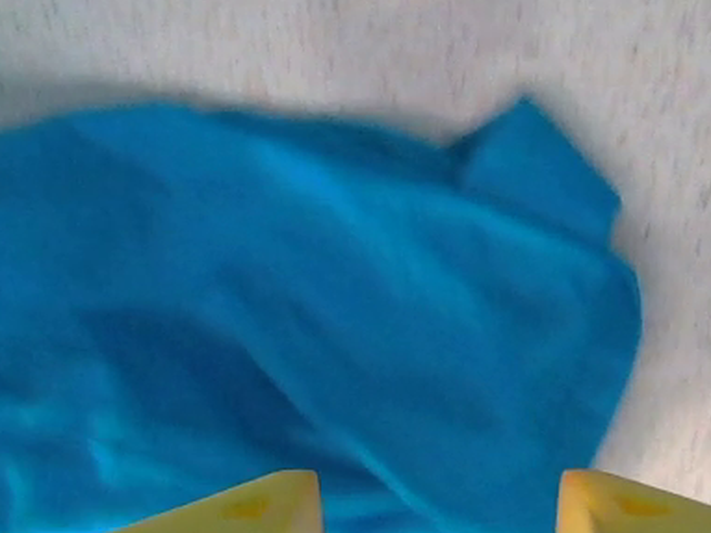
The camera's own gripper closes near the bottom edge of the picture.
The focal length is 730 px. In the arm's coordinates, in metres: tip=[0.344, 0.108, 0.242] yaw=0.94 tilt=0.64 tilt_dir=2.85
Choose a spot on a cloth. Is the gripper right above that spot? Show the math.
Cloth: at (110, 314)
Going straight down, the gripper lands at: (558, 393)
Offset right in the picture: about -0.204 m
Offset up in the picture: about 0.034 m
Picture right, in the arm's axes = (cos(yaw), sin(yaw)) = (cos(0.94), sin(0.94)) = (0.590, 0.808)
Picture up, in the arm's axes = (-sin(yaw), cos(yaw)) = (-0.808, 0.590)
Move = offset right * picture right + offset up * picture up = -0.204 * (0.590, 0.808) + 0.034 * (-0.808, 0.590) = (-0.148, -0.145) m
Target = tip + move = (0.344, 0.108) + (-0.148, -0.145) = (0.196, -0.037) m
Distance to move = sqrt((-0.148)^2 + (-0.145)^2) = 0.207 m
Lined up (within 0.02 m)? 0.207 >= 0.02, so no
